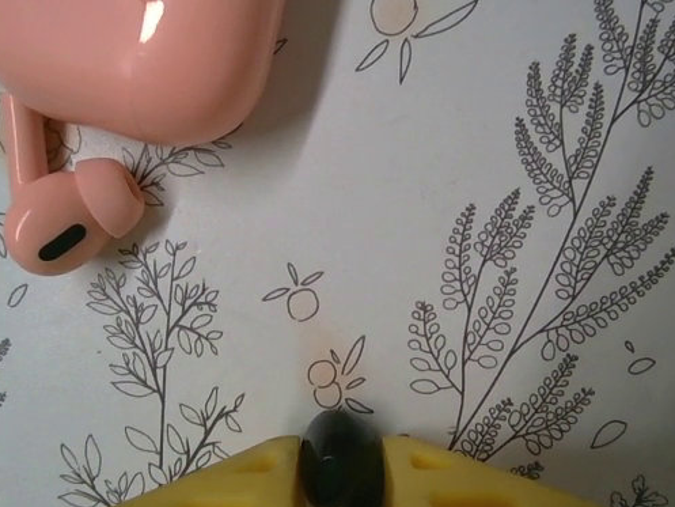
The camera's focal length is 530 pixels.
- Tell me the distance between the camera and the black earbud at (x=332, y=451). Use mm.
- about 84 mm
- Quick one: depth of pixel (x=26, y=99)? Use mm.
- about 79 mm
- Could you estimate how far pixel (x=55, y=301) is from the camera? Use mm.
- about 96 mm
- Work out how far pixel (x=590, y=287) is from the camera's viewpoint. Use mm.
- about 90 mm
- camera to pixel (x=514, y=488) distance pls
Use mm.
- about 70 mm
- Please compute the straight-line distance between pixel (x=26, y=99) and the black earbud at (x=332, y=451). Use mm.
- about 71 mm
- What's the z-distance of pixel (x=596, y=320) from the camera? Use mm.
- about 90 mm
